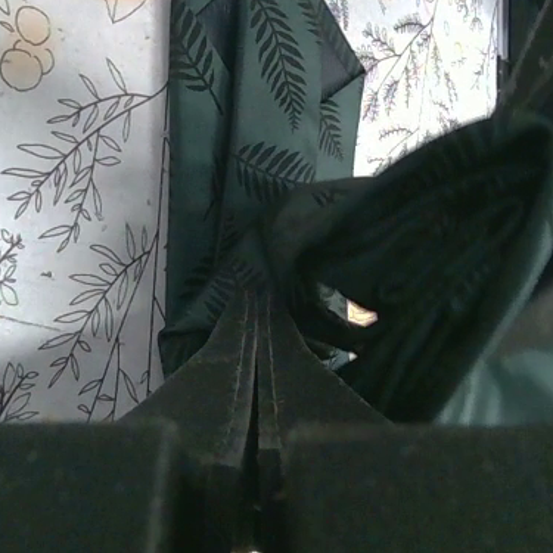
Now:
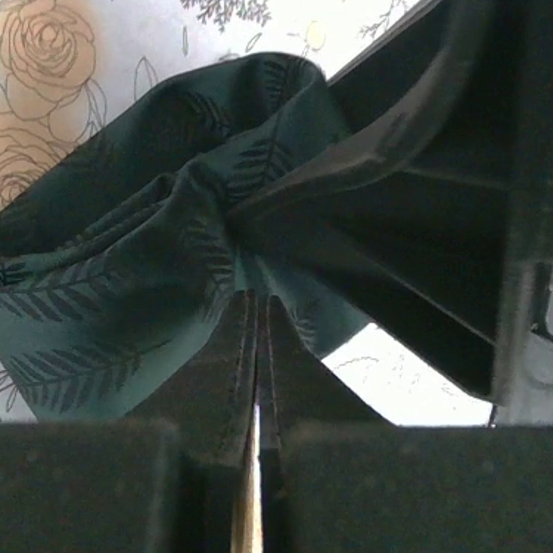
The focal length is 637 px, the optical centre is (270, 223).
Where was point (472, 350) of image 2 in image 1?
moved
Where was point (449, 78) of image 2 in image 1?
moved
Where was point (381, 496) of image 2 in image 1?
on the gripper
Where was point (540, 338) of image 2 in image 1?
moved
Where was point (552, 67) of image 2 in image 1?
moved
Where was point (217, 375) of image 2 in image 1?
on the gripper
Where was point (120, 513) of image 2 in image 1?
on the gripper
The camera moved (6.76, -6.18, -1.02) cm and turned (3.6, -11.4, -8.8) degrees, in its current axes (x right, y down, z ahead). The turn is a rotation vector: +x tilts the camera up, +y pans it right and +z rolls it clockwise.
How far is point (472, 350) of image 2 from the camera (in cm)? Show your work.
Match in image 1: it moved, so can't triangulate
Estimated depth ≈ 13.4 cm
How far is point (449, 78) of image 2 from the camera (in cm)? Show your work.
Match in image 1: it moved, so can't triangulate
Estimated depth ≈ 8.0 cm
